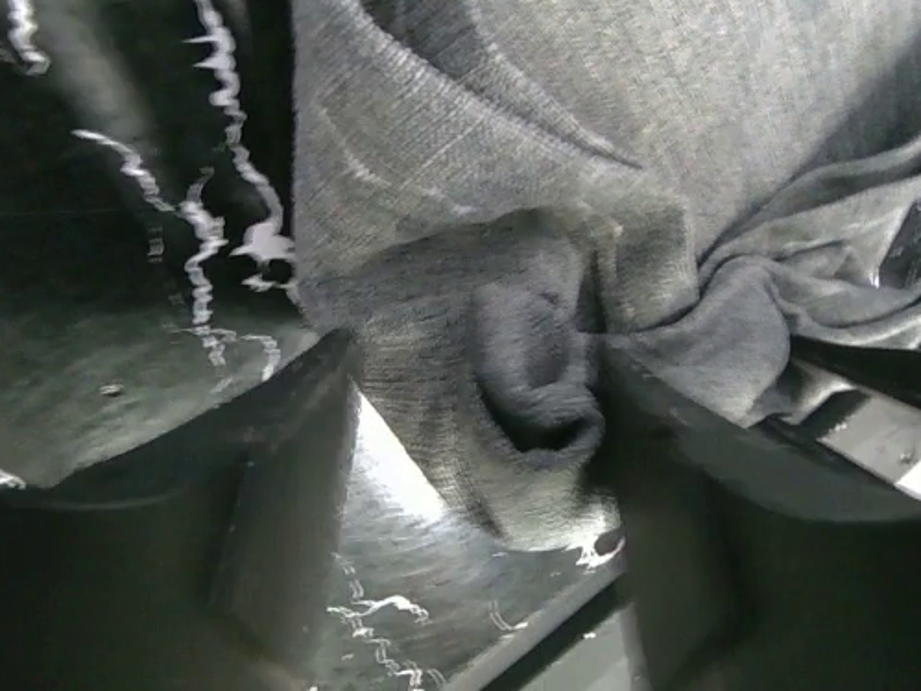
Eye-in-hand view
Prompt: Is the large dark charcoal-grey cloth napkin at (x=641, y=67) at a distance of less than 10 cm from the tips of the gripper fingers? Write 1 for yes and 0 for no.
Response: 1

